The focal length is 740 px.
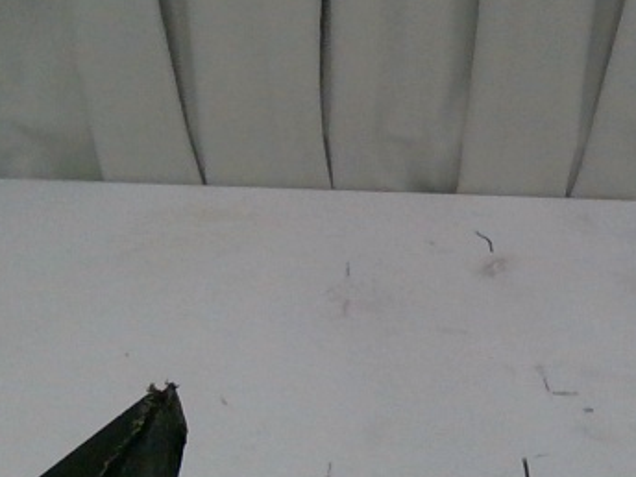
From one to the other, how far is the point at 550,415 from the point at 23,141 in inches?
21.34

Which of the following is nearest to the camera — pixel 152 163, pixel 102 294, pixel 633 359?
pixel 633 359

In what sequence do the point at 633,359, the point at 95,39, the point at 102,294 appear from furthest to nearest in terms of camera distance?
the point at 95,39 > the point at 102,294 > the point at 633,359

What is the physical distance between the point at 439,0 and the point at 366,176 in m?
0.183

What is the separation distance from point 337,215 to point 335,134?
0.074 metres

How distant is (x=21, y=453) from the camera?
0.445 meters

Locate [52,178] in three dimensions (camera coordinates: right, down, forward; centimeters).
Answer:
(-25.5, -5.8, 75.1)

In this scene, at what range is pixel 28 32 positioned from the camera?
2.168ft

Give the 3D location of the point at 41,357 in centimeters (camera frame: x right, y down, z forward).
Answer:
(-18.4, 8.0, 52.0)

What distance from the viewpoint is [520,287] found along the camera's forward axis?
568 mm

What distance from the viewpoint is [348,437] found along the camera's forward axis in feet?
1.452

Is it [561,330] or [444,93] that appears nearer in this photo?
[561,330]

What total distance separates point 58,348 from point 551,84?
43.8cm

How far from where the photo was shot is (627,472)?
0.407 m

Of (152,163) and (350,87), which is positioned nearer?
(350,87)

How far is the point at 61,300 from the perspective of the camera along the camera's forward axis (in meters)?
0.577

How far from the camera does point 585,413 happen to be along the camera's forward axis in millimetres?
449

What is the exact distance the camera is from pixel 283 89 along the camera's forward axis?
64.6 cm

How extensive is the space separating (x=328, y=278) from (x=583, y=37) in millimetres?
286

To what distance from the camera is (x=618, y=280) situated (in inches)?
22.48

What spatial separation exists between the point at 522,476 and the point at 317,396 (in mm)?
138

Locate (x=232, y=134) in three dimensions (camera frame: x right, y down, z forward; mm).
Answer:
(-76, -95, 683)

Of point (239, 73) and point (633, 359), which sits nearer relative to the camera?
point (633, 359)
